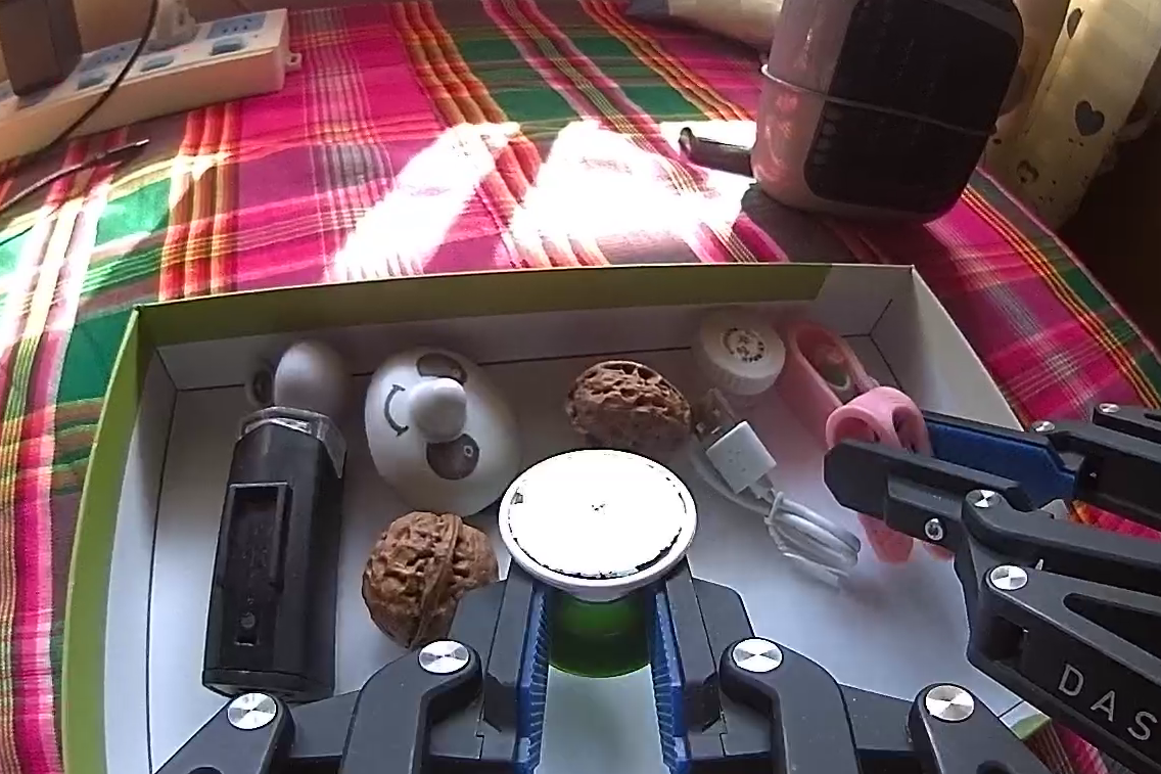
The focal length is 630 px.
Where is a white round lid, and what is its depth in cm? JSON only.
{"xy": [593, 520], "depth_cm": 10.4}
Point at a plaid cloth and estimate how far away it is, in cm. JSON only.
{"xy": [496, 133], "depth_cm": 26.8}
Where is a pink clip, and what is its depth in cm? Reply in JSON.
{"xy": [882, 414], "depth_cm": 14.8}
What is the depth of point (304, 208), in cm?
21.5
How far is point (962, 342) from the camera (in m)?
0.175
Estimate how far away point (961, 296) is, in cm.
25.7
